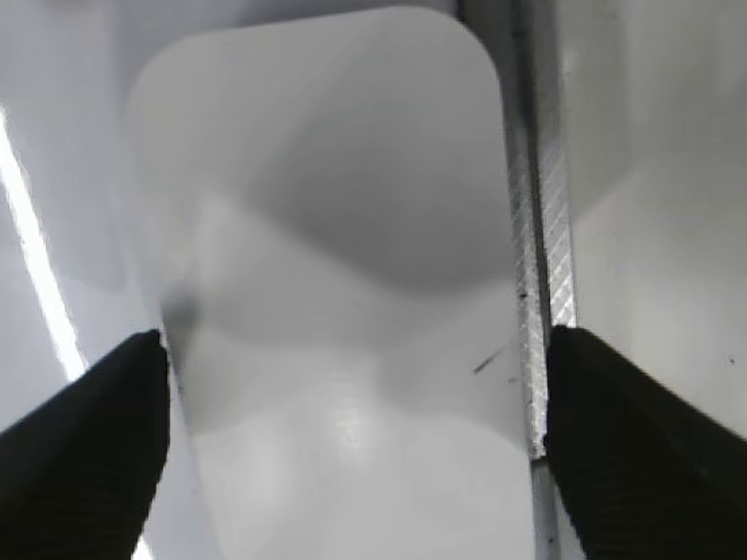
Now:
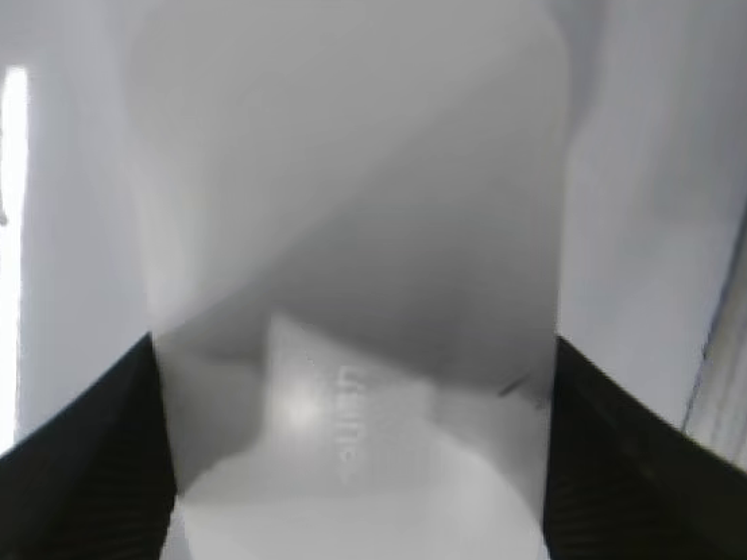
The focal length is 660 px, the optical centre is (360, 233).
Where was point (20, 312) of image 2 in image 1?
out of view
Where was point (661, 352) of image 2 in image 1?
out of view
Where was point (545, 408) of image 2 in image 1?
on the gripper
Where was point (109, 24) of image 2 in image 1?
out of view
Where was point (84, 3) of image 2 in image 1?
out of view
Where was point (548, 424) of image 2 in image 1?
on the gripper
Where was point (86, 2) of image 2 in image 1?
out of view
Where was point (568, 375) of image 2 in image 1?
on the gripper
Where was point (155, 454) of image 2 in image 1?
on the gripper
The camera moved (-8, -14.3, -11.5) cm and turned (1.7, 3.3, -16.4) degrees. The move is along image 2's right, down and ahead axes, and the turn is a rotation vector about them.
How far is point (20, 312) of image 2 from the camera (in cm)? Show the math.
Match in image 1: out of view, so can't triangulate
Depth ≈ 24.6 cm
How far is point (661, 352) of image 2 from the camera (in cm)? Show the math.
Match in image 1: out of view, so can't triangulate
Depth ≈ 22.1 cm
